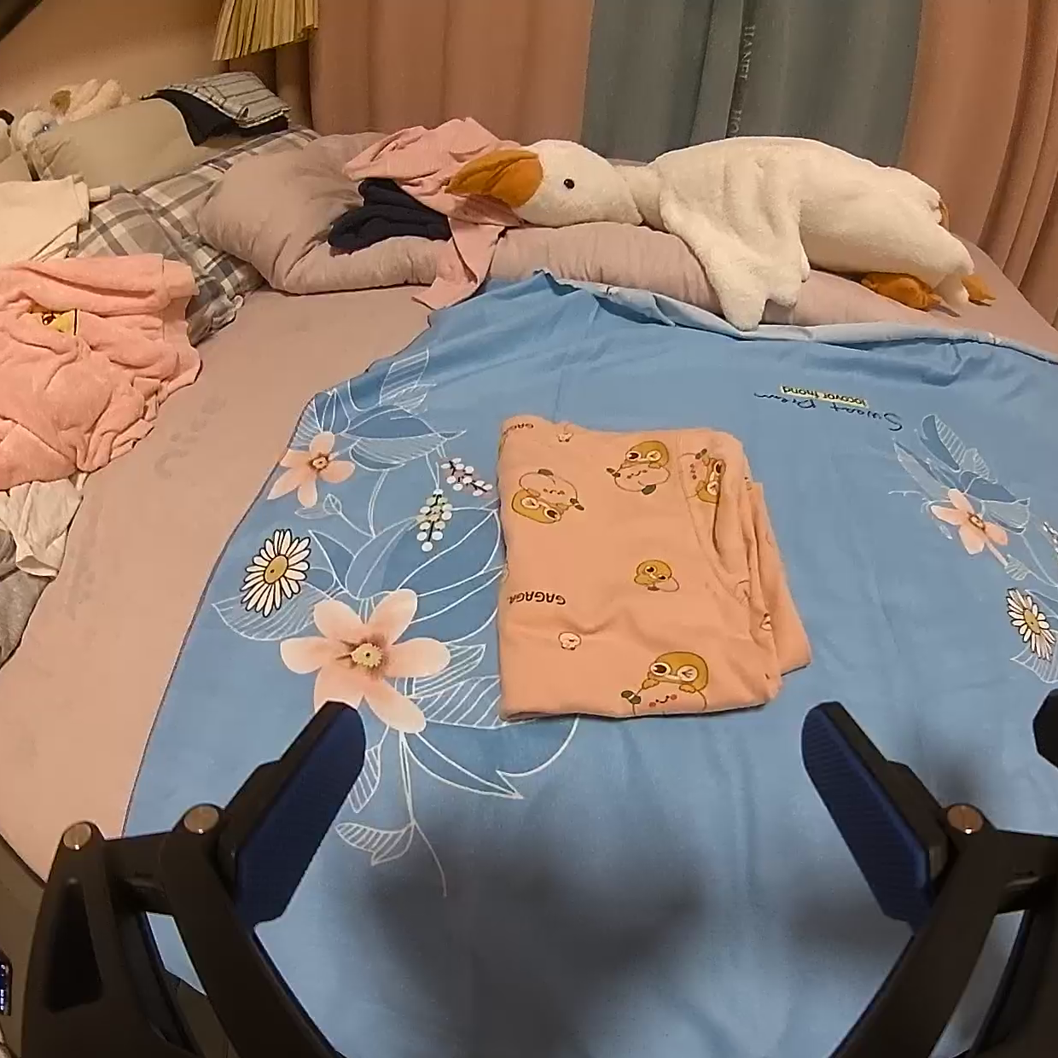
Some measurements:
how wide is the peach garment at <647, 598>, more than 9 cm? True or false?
True.
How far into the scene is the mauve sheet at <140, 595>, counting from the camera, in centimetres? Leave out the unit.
29.9
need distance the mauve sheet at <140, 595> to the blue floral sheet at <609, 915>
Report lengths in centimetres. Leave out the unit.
40.0
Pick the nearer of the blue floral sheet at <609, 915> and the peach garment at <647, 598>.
blue floral sheet
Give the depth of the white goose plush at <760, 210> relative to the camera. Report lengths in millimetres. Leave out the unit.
534
